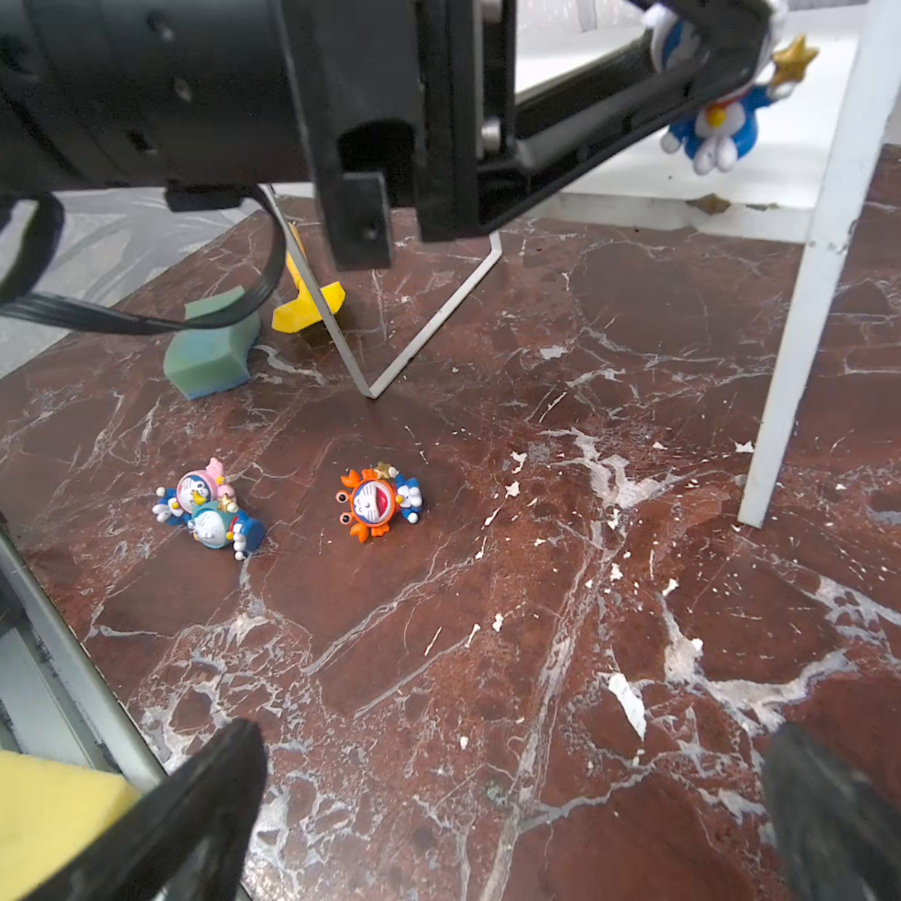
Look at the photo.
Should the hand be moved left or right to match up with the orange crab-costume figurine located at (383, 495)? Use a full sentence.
Measured against the claw, the orange crab-costume figurine located at (383, 495) lies left.
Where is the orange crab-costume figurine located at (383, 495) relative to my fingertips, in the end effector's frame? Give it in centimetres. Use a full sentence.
In gripper coordinates, the offset from the fingertips to the orange crab-costume figurine located at (383, 495) is 7.2 cm to the left, 7.3 cm down and 20.5 cm forward.
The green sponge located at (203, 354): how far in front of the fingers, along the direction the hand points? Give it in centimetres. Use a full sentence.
The axial distance from the jaws to the green sponge located at (203, 354) is 36.8 cm.
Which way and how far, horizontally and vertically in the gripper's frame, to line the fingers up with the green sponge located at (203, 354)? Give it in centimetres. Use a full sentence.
The in-plane displacement from the gripper axis to the green sponge located at (203, 354) amounts to 25.7 cm to the left and 3.8 cm down.
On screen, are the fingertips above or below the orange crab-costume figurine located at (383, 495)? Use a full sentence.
The fingertips appear below the orange crab-costume figurine located at (383, 495) in the photo.
